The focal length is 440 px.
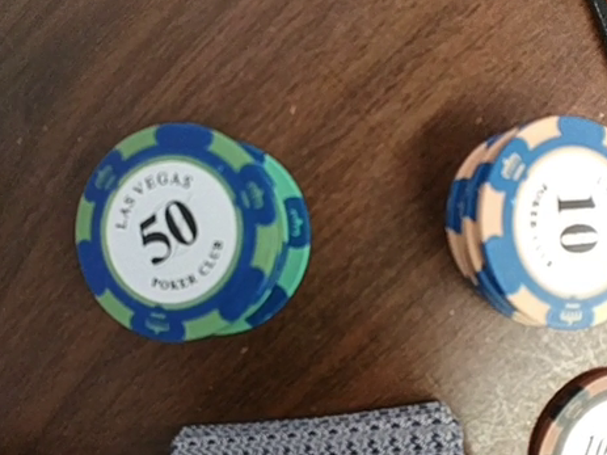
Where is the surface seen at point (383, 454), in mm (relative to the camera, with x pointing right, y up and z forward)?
(15, -41, 72)

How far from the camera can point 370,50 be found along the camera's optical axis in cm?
8.9

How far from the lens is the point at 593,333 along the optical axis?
8.6cm

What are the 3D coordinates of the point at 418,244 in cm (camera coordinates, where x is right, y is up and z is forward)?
(2.4, -0.3, 8.8)

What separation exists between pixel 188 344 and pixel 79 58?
7.3 cm

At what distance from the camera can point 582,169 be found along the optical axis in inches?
2.75

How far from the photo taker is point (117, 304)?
77mm

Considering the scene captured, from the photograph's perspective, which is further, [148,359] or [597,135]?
[148,359]

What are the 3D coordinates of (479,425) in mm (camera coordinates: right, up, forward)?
(40, -44, 87)

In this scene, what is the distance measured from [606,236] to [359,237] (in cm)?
4.9

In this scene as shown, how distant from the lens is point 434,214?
0.289 ft

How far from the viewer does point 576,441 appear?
8.2 centimetres

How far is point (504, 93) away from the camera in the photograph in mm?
87

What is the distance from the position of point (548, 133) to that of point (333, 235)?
1.83 inches

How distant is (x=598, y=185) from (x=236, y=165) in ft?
0.219

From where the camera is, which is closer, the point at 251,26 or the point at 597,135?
the point at 597,135

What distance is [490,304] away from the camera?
0.087 meters

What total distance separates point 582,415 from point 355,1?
0.108m

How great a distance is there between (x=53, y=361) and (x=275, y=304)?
0.059m

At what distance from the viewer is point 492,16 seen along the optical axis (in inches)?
3.44
